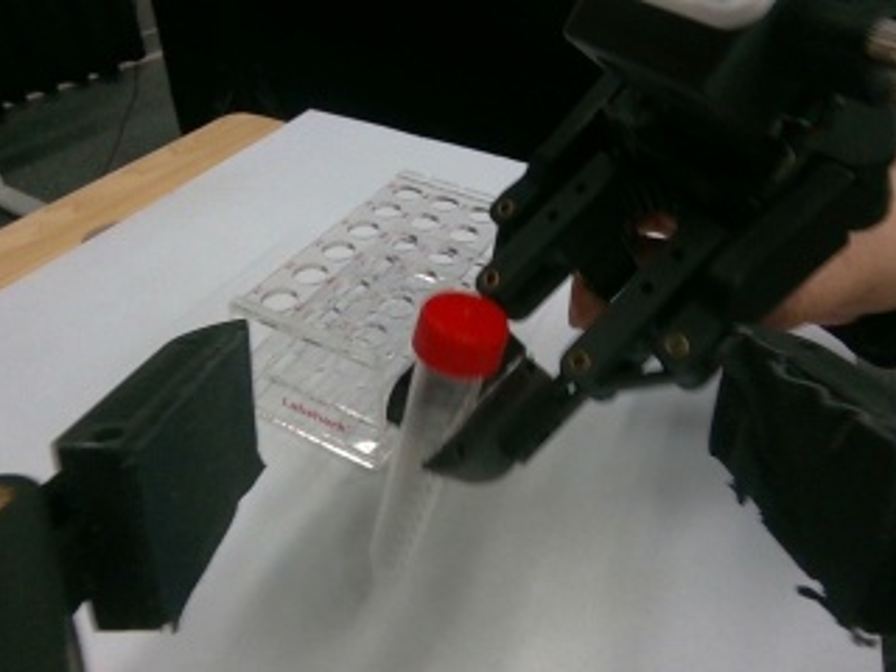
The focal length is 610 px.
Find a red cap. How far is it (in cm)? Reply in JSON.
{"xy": [460, 340], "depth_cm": 13.0}
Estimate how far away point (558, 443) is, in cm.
31.3
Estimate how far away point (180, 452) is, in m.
0.078
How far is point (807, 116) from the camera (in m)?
0.130
